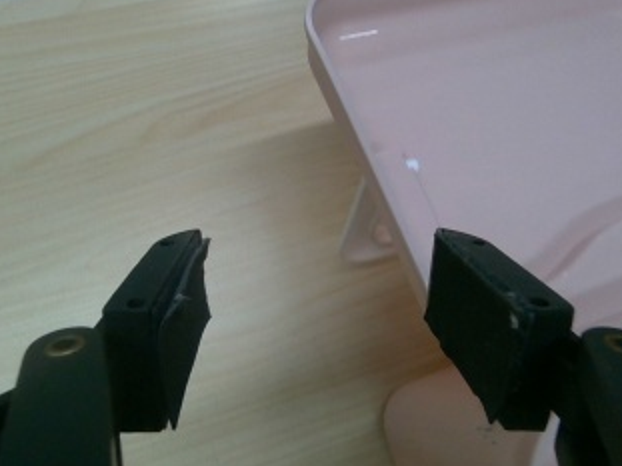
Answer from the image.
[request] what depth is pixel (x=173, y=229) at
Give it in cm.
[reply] 23.7 cm, roughly.
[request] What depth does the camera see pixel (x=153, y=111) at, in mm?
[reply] 251 mm, roughly.
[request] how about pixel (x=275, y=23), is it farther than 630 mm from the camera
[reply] no
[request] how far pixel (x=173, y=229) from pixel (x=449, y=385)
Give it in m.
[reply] Roughly 0.176 m.
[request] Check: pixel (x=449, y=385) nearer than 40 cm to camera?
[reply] yes
